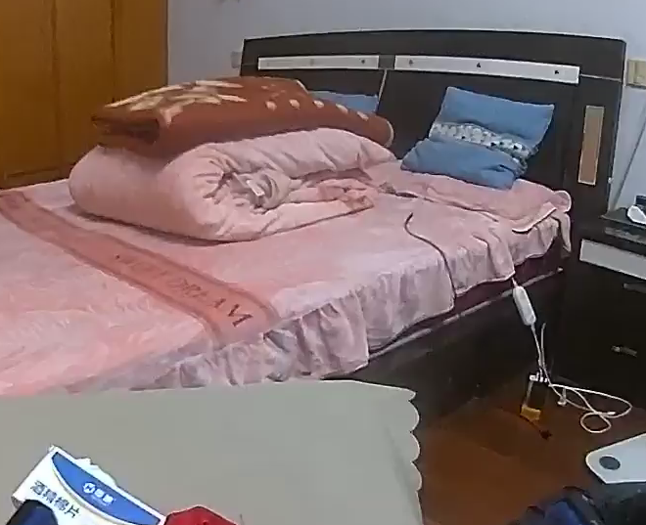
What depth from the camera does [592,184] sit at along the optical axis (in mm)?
1800

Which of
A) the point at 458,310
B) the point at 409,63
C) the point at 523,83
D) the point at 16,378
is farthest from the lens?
the point at 409,63

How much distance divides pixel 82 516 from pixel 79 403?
0.23 metres

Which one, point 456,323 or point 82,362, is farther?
point 456,323

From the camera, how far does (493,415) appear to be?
58.49 inches

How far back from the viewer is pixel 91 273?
1137mm

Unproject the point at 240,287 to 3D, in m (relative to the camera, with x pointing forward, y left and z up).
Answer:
(1.088, 0.150, -0.046)

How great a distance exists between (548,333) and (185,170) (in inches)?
44.13

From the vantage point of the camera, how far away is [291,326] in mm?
1059

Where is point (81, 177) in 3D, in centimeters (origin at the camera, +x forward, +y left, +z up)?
(156.2, 66.3, 24.8)

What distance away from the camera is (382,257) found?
1.29 metres

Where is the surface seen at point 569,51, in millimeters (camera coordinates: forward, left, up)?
(1795, -814, 718)

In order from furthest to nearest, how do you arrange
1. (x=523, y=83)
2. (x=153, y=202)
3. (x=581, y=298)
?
(x=523, y=83)
(x=581, y=298)
(x=153, y=202)

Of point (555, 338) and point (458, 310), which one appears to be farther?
point (555, 338)

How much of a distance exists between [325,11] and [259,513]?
2533 millimetres

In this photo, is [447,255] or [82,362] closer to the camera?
[82,362]

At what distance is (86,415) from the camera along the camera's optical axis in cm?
55.0

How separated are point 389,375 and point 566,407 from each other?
23.79 inches

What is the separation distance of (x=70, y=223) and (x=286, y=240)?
623 millimetres

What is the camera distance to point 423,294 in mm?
1318

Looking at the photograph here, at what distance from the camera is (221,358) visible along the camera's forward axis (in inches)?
37.94

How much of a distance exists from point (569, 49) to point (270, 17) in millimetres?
1574

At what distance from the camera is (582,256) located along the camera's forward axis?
1.57 meters
